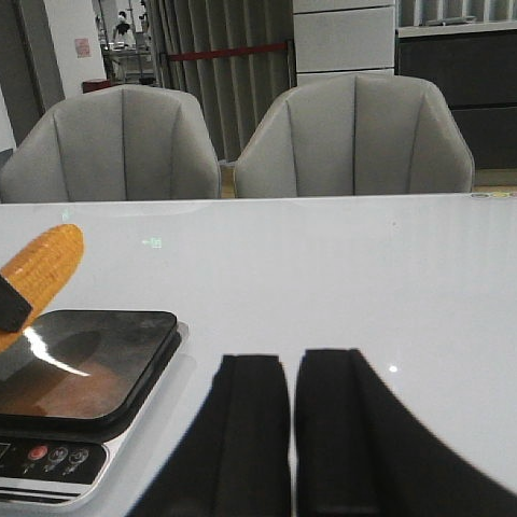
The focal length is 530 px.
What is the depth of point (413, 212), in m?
0.790
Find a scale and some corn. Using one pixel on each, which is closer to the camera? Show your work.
Scale: at (35, 428), depth: about 36.4 cm
Corn: at (41, 268), depth: about 41.5 cm
Compare the depths: 36.4 < 41.5
Answer: scale
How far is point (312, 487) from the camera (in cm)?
8.7
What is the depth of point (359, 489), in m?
0.086
